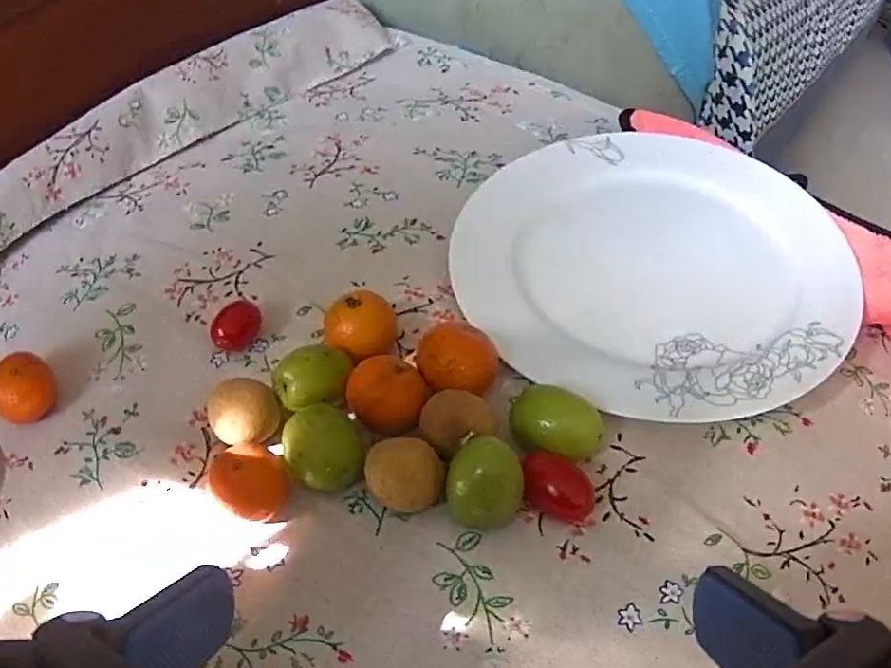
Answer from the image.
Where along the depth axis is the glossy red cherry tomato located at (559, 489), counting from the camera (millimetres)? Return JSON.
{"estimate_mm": 254}
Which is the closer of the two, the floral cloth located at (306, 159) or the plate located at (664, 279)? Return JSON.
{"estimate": "plate"}
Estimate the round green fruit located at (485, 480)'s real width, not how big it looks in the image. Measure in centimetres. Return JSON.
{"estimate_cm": 2.7}
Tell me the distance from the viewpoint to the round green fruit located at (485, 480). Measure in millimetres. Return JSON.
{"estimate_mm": 242}
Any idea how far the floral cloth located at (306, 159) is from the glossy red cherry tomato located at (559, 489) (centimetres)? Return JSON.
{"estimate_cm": 27.1}
